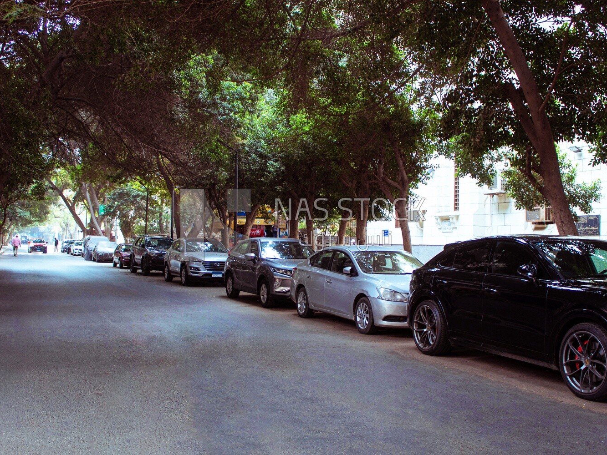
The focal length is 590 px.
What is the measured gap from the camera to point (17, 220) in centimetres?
6446

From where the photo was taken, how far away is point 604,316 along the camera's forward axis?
5773 mm

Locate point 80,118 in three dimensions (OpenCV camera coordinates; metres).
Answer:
(-8.71, -4.27, 22.91)

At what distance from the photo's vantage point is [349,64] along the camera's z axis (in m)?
15.8

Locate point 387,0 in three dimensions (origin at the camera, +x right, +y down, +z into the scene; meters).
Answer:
(1.61, -4.35, 11.24)

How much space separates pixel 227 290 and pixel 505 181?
63.1 feet

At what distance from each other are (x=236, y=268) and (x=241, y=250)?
533 millimetres

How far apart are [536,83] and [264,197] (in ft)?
57.6

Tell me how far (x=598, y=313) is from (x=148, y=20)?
9.52 m

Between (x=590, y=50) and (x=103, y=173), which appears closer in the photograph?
(x=590, y=50)

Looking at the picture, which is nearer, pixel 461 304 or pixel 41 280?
pixel 461 304

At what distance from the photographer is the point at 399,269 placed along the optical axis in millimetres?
11174

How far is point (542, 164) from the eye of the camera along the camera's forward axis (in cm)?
1061

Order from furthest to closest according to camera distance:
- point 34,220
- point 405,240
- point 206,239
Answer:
point 34,220
point 206,239
point 405,240

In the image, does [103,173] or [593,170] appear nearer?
[593,170]

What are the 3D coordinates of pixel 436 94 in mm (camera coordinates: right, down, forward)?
(3924, -3919, 17302)

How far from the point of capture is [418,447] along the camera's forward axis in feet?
14.7

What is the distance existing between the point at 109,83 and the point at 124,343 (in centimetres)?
1190

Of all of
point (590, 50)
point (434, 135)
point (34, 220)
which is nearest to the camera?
point (590, 50)

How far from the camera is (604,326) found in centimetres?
578

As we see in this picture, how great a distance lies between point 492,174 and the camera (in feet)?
77.3

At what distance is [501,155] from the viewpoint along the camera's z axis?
24.6 m

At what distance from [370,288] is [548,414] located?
4.84m
